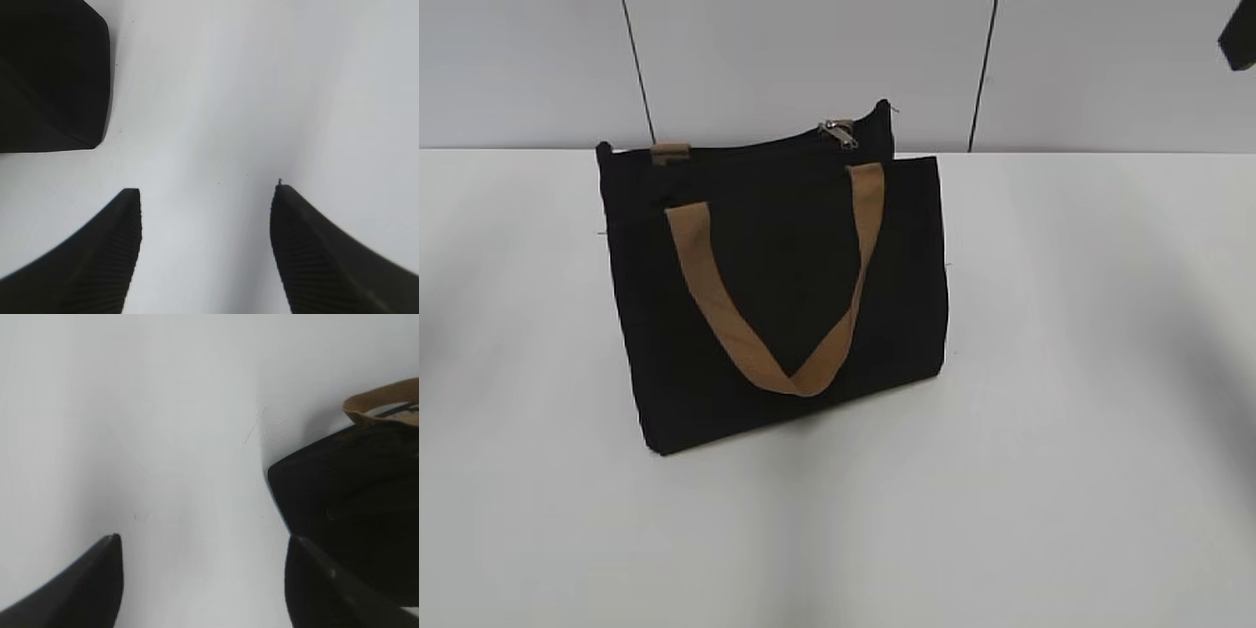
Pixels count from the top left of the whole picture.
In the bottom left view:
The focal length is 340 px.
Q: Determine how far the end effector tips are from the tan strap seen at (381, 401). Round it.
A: 35 centimetres
